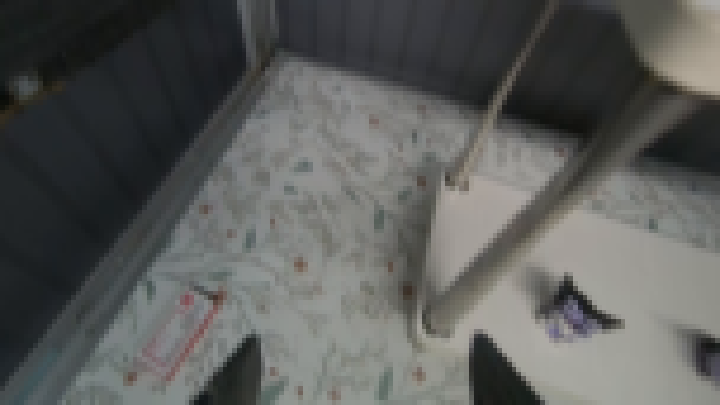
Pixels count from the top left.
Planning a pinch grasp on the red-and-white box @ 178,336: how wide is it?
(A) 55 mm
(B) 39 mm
(B)
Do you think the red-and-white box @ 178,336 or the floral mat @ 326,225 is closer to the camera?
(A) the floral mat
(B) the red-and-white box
(B)
